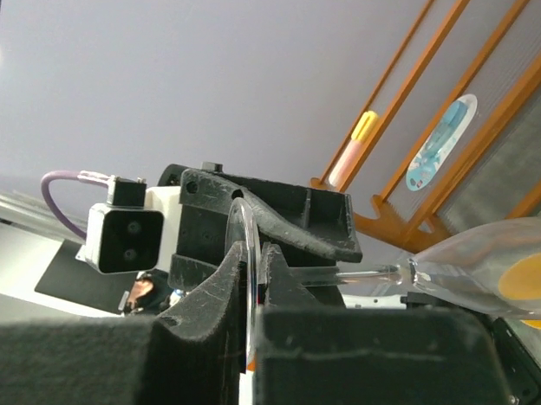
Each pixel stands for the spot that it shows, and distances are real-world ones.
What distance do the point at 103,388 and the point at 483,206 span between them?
2.418ft

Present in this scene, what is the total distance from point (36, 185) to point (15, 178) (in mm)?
41

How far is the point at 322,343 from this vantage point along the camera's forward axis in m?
0.032

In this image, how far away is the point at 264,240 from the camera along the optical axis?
0.639 feet

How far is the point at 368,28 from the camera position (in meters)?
0.615

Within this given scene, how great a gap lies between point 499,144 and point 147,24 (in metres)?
0.638

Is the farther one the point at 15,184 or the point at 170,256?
the point at 15,184

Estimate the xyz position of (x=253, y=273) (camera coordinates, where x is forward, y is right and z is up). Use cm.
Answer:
(11.3, -0.5, -2.1)

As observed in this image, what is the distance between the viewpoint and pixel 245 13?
1.979 feet

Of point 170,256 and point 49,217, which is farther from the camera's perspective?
point 49,217

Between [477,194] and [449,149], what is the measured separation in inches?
6.98

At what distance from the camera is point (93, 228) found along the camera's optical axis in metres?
0.237

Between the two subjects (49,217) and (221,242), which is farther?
(49,217)

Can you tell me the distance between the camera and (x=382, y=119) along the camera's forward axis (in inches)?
19.30

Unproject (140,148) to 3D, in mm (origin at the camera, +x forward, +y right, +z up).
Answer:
(709, -245, 102)

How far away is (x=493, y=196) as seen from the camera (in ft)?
2.100

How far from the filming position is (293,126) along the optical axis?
27.23 inches

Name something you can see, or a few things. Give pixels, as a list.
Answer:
- bowl [525, 264]
